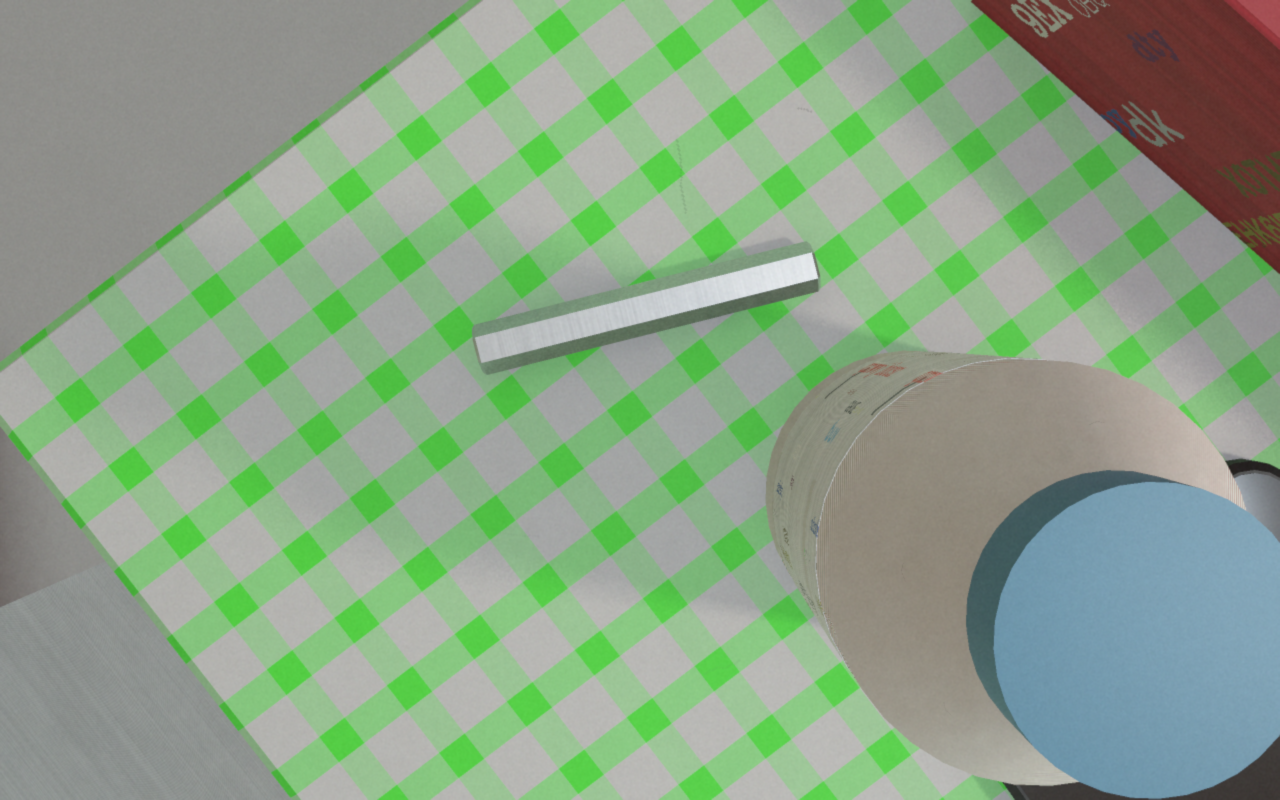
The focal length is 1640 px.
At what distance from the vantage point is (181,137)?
112.1 centimetres

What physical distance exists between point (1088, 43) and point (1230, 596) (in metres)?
0.13

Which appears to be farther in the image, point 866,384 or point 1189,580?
point 866,384

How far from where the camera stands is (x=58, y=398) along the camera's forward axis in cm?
29.1

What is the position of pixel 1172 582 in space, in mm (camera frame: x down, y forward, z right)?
(17, 154, 50)

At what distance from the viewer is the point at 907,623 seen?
0.18m

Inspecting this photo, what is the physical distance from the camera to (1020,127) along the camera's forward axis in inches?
11.38

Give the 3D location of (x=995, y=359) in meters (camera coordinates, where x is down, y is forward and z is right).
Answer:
(-0.005, 0.209, 0.045)

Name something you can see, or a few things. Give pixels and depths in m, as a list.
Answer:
- bottle [1033,570]: 0.154 m

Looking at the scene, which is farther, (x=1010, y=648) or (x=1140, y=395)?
(x=1140, y=395)

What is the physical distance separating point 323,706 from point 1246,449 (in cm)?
17.1

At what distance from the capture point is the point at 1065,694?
6.07 inches

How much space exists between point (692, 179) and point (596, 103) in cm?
2.2

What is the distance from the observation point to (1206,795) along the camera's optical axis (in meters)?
0.29

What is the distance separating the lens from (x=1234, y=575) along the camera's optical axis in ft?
0.50

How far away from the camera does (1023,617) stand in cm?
15.4

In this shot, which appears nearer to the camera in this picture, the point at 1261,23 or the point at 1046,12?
the point at 1261,23

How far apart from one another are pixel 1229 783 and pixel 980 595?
15.0cm
